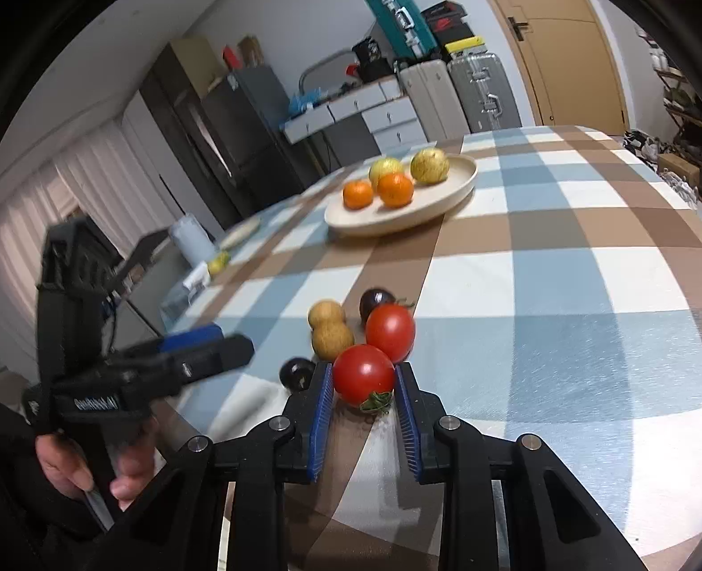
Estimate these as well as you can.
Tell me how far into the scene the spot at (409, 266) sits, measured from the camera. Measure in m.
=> 0.220 m.
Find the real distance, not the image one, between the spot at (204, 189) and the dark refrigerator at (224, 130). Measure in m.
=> 0.869 m.
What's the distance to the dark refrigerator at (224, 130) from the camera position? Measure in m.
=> 1.988 m.
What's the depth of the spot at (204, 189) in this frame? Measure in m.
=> 2.626 m.
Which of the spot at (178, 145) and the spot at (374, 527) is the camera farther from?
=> The spot at (178, 145).
